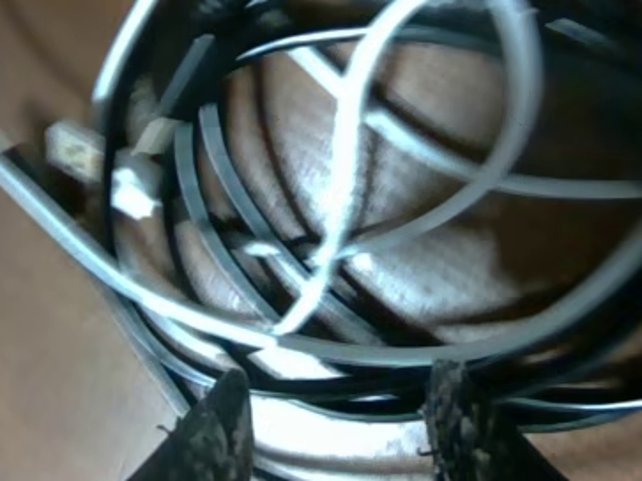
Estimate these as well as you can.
> the spot at <359, 259> vs the spot at <243, 441>, which is further away
The spot at <359, 259>.
> checking depth order, the spot at <66, 287> or the spot at <32, 69> nearer the camera?
The spot at <32, 69> is nearer.
> distance from camera to the spot at <634, 227> in centimetres?
Maybe 10.1 cm.
> Let me know the depth of the spot at <264, 368>. In centimetres, please.
The spot at <264, 368> sits about 14.1 cm away.
> Looking at this photo, what's the depth of the spot at <119, 234> in centimetres?
14.4 cm, roughly.
